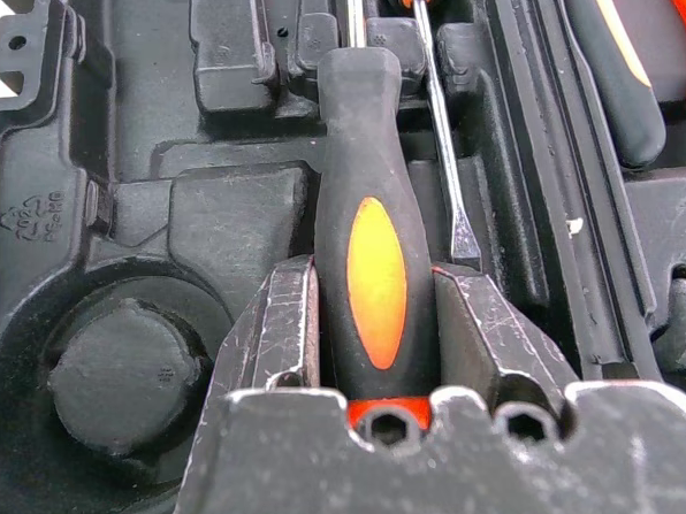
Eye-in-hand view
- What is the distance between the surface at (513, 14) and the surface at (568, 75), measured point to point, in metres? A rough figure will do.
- 0.02 m
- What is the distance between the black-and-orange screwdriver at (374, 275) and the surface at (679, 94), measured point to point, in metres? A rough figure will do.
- 0.11 m
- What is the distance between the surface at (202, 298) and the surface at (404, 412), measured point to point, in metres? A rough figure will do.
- 0.07 m
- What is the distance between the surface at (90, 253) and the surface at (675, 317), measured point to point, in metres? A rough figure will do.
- 0.14 m
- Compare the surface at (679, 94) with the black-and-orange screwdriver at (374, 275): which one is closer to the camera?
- the black-and-orange screwdriver at (374, 275)
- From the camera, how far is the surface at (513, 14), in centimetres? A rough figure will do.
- 12 cm
